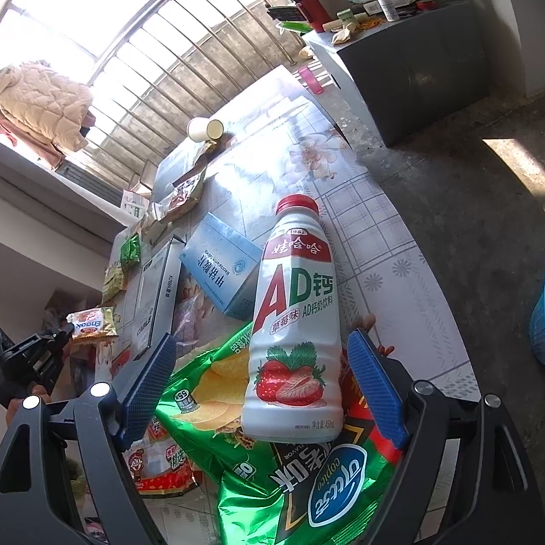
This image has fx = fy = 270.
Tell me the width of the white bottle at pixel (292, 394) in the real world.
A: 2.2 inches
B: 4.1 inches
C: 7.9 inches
A
